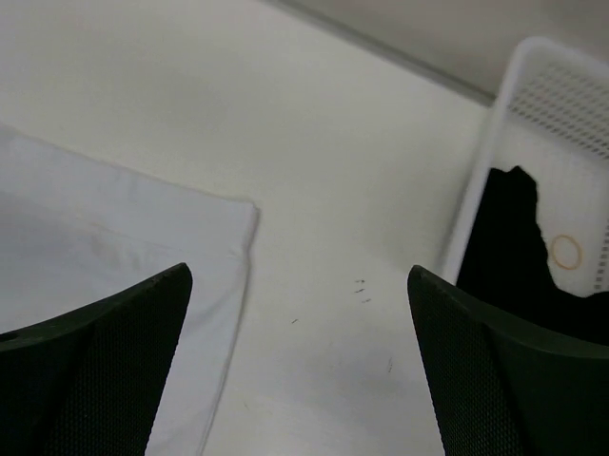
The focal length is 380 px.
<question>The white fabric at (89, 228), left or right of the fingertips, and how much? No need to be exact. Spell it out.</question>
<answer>twenty-three centimetres to the left</answer>
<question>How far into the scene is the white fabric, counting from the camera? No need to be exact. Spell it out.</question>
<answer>thirty-nine centimetres</answer>
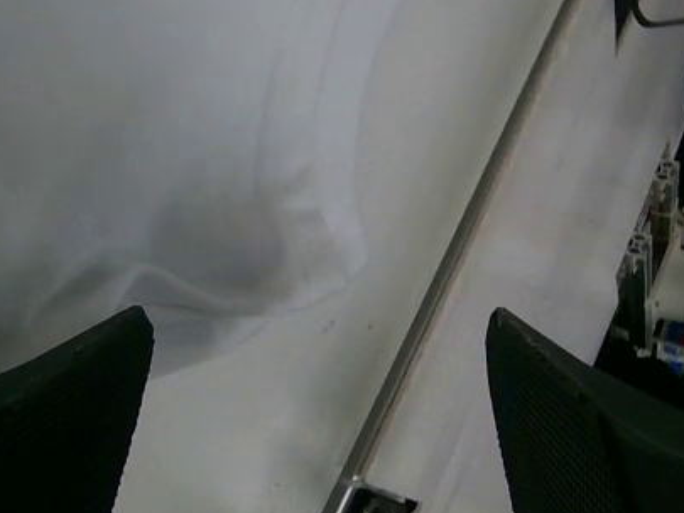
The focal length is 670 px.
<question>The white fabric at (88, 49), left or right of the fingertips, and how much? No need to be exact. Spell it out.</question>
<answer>six centimetres to the left</answer>
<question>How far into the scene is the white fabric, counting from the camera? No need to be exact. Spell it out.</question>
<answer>seventeen centimetres</answer>
